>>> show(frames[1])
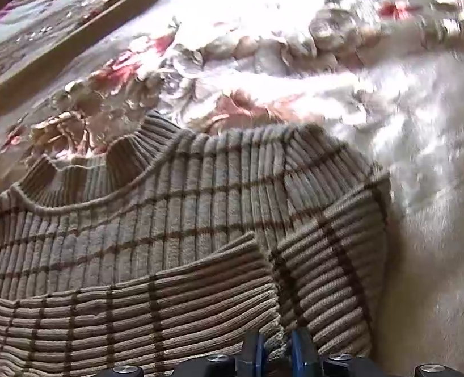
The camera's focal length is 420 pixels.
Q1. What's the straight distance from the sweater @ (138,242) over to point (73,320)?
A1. 6.1 cm

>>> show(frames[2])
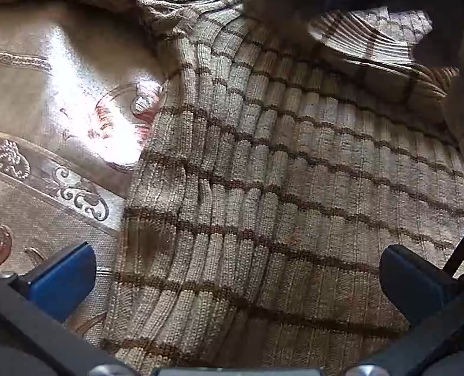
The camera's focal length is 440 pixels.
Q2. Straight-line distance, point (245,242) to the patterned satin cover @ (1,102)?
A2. 12.4 cm

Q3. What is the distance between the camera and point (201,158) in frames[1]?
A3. 27.4 cm

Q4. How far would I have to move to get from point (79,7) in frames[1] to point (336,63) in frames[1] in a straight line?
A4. 63.9 cm

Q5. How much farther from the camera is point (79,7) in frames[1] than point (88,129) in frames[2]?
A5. 55.9 cm

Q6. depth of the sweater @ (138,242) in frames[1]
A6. 24.7 cm

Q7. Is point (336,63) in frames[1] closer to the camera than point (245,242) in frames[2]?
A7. no

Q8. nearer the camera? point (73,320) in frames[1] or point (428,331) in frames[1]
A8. point (428,331) in frames[1]

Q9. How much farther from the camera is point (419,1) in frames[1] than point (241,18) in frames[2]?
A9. 6.7 cm

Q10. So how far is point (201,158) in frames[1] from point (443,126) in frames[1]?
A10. 15.2 cm

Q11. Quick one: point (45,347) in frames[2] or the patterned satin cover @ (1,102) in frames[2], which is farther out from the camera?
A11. the patterned satin cover @ (1,102) in frames[2]

